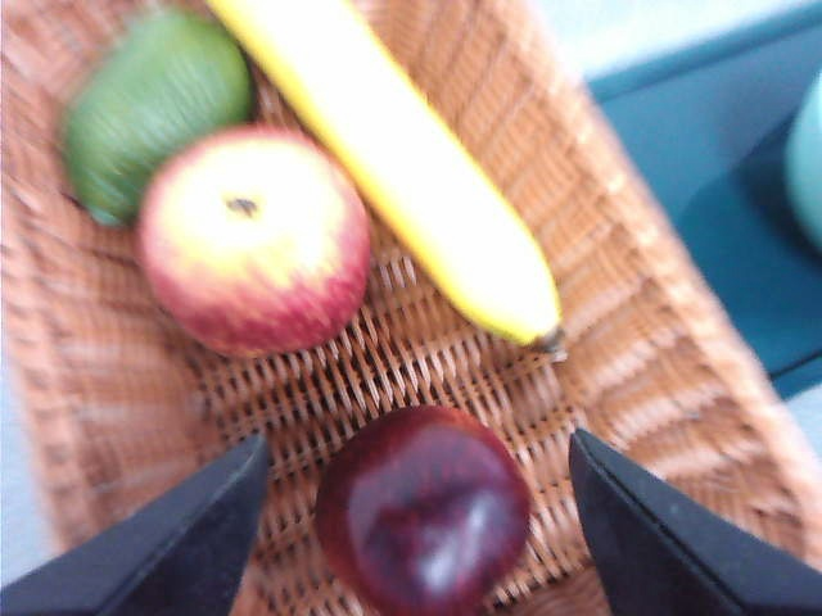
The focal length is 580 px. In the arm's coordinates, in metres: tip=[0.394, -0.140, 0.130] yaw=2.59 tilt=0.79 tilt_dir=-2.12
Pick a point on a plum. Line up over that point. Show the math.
Plum: at (424, 506)
Going straight down, the gripper lands at: (425, 473)
Error right in the image ≈ -0.001 m
Error up in the image ≈ -0.009 m
Image right, in the arm's axes = (cos(yaw), sin(yaw)) = (cos(2.59), sin(2.59)) = (-0.852, 0.524)
Image up, in the arm's axes = (-sin(yaw), cos(yaw)) = (-0.524, -0.852)
Move = error right × image right + error up × image up = -0.001 × (-0.852, 0.524) + (-0.009) × (-0.524, -0.852) = (0.006, 0.007) m
New position = tip + move = (0.394, -0.140) + (0.006, 0.007) = (0.400, -0.133) m
Length of the move = √(0.006² + 0.007²) = 0.009 m
Lined up before moving (within 0.02 m)? 0.009 < 0.02, so yes
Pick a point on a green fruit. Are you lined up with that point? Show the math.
Green fruit: at (157, 107)
Going straight down, the gripper lands at: (425, 473)
Error right in the image ≈ -0.089 m
Error up in the image ≈ 0.120 m
Image right, in the arm's axes = (cos(yaw), sin(yaw)) = (cos(2.59), sin(2.59)) = (-0.852, 0.524)
Image up, in the arm's axes = (-sin(yaw), cos(yaw)) = (-0.524, -0.852)
Move = error right × image right + error up × image up = -0.089 × (-0.852, 0.524) + 0.120 × (-0.524, -0.852) = (0.013, -0.149) m
New position = tip + move = (0.394, -0.140) + (0.013, -0.149) = (0.407, -0.289) m
Length of the move = √(0.013² + (-0.149)²) = 0.150 m
Lined up (within 0.02 m)? 0.150 ≥ 0.02, so no
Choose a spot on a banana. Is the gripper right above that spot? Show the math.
Banana: at (392, 159)
Going straight down, the gripper lands at: (425, 473)
Error right in the image ≈ -0.011 m
Error up in the image ≈ 0.107 m
Image right, in the arm's axes = (cos(yaw), sin(yaw)) = (cos(2.59), sin(2.59)) = (-0.852, 0.524)
Image up, in the arm's axes = (-sin(yaw), cos(yaw)) = (-0.524, -0.852)
Move = error right × image right + error up × image up = -0.011 × (-0.852, 0.524) + 0.107 × (-0.524, -0.852) = (-0.047, -0.097) m
New position = tip + move = (0.394, -0.140) + (-0.047, -0.097) = (0.347, -0.237) m
Length of the move = √((-0.047)² + (-0.097)²) = 0.108 m
Lined up (within 0.02 m)? 0.108 ≥ 0.02, so no
